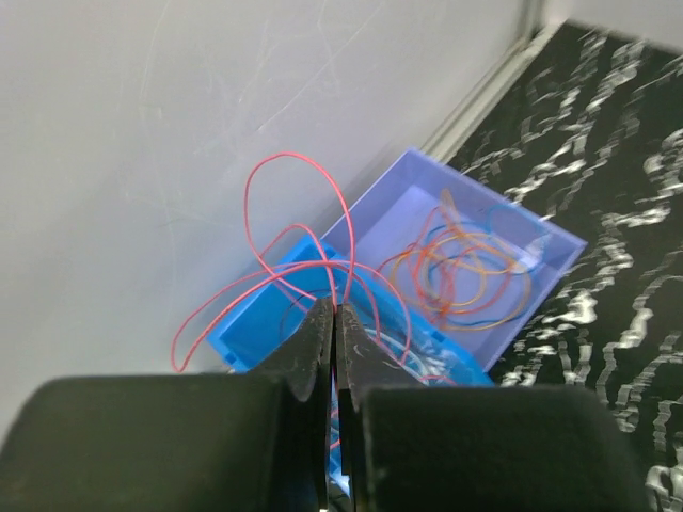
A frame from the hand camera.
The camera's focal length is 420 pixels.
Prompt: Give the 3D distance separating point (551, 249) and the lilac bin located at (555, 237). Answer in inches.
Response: 1.0

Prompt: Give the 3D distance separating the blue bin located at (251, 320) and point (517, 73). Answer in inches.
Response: 20.8

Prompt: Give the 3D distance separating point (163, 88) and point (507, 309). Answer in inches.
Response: 15.7

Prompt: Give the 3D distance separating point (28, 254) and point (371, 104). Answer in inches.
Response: 14.4

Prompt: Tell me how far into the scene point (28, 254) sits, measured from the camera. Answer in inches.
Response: 11.1

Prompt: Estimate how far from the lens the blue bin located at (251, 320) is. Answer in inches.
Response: 16.9

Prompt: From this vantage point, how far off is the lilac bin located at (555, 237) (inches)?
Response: 16.7

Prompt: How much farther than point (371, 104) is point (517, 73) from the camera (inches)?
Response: 5.3

